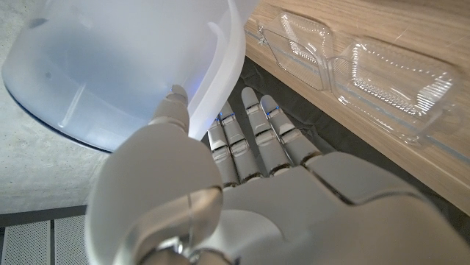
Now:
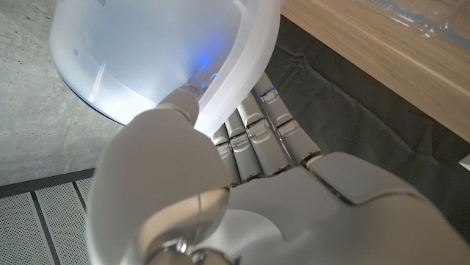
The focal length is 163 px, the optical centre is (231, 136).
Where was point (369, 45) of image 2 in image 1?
[367, 127]
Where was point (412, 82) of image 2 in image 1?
[413, 163]
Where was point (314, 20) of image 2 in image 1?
[319, 100]
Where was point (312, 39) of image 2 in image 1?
[319, 112]
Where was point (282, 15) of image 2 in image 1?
[292, 90]
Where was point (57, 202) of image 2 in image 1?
[70, 233]
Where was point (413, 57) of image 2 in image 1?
[407, 146]
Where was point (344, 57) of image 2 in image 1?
[349, 130]
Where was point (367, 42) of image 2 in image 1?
[366, 125]
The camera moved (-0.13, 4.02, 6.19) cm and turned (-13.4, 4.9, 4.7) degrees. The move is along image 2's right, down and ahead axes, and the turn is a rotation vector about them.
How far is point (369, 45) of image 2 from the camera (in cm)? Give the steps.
Match in image 1: (367, 127)
Lens distortion: small, but non-square pixels can throw off triangulation
Estimated depth ≈ 37.0 cm
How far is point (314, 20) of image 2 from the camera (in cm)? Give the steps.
Match in image 1: (319, 100)
Lens distortion: small, but non-square pixels can throw off triangulation
Estimated depth ≈ 45.3 cm
